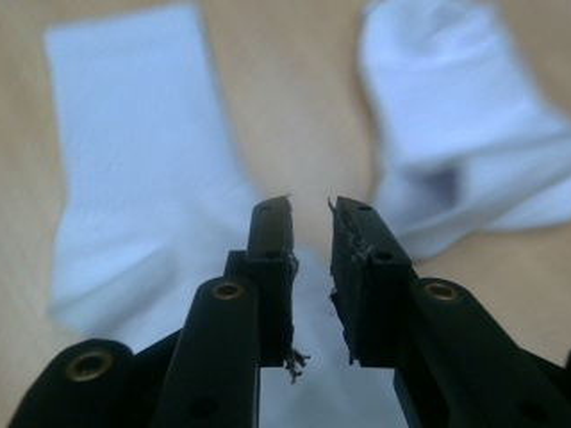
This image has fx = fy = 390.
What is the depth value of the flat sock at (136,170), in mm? 164
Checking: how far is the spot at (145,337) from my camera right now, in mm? 143
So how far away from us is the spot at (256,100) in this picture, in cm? 18.6
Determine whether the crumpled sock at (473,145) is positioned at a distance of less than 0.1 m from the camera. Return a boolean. false
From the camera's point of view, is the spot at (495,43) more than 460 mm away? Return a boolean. false
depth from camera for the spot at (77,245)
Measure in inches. 6.0
